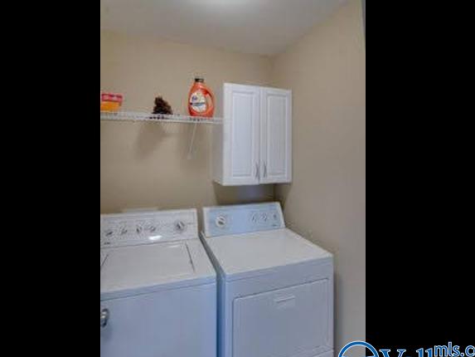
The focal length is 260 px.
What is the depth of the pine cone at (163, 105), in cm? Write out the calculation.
Edge pixels: (152, 110), (172, 110)
Actual span: about 14.1 cm
Span in the image = 172 - 152 = 20 px
Depth = focal length * actual span / span in the image = 260 * 14.1 / 20 = 183.3 cm
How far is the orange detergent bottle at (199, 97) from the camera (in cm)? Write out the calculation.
Edge pixels: (200, 77), (200, 117)
Actual span: about 29.0 cm
Span in the image = 117 - 77 = 40 px
Depth = focal length * actual span / span in the image = 260 * 29.0 / 40 = 188.5 cm
